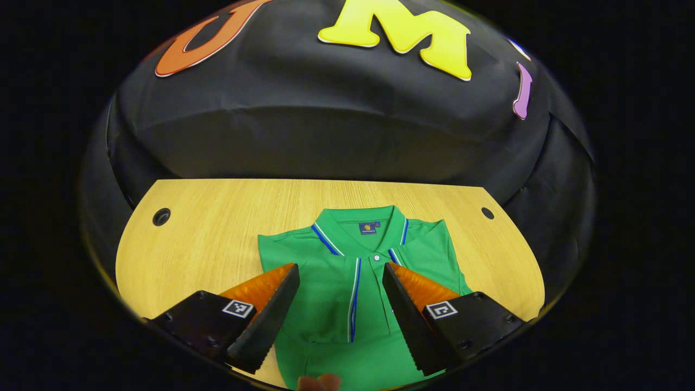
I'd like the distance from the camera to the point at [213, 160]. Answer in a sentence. From the lens, the point at [213, 160] is about 29.8 centimeters away.
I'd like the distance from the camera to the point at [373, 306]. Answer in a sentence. From the lens, the point at [373, 306] is about 17.8 centimeters away.
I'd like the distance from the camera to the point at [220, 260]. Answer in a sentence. From the lens, the point at [220, 260] is about 19.2 centimeters away.
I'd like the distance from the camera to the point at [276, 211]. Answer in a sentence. From the lens, the point at [276, 211] is about 29.4 centimeters away.
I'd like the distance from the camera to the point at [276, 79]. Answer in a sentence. From the lens, the point at [276, 79] is about 21.7 centimeters away.
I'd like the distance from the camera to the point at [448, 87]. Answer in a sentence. From the lens, the point at [448, 87] is about 24.2 centimeters away.
